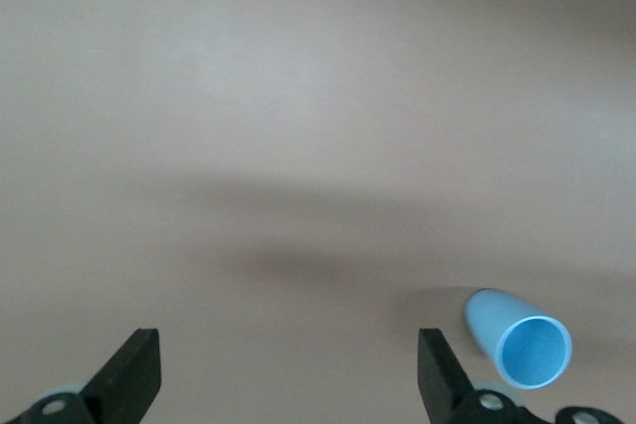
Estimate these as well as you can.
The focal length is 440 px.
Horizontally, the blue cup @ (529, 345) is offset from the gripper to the right.
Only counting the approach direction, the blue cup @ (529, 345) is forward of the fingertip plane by 31 cm.
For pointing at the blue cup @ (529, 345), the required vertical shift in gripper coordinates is down.
